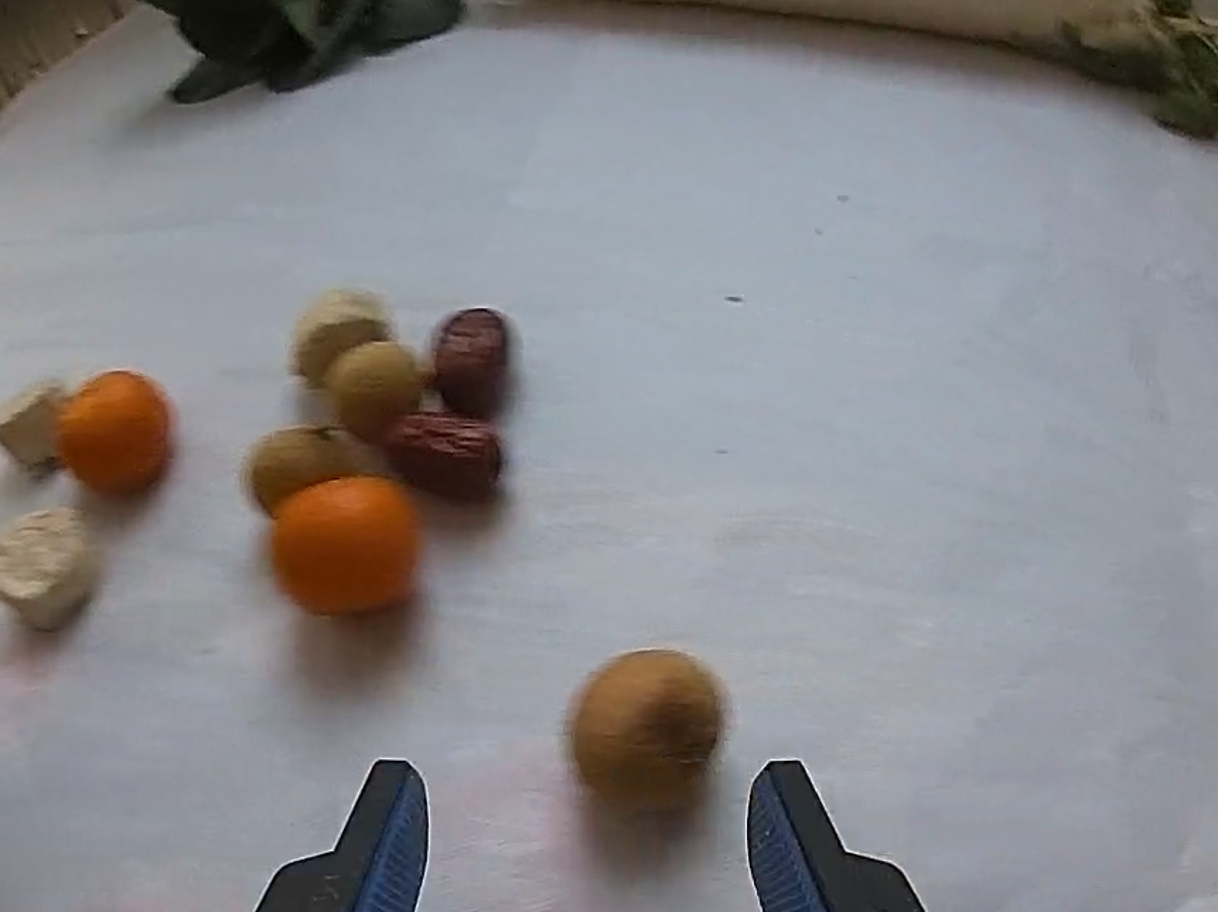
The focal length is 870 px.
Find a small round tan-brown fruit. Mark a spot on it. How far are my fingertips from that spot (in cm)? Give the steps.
Where the fingertips would meet: at (581, 804), depth ≈ 12.9 cm
Small round tan-brown fruit: at (650, 727), depth ≈ 13.7 cm
Forward = object depth - fingertip depth = 13.7 - 12.9 = 0.8 cm
Right of the fingertips ≈ 1.1 cm
Down from the fingertips ≈ -1.1 cm
Straight-line distance = sqrt(forward^2 + right^2 + down^2) = sqrt(0.8^2 + 1.1^2 + (-1.1)^2) = 1.7 cm
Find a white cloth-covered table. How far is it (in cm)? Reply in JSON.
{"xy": [990, 482], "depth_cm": 17.6}
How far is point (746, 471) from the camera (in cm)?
18.8
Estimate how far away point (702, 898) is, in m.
0.14
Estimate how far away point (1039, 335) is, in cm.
19.5
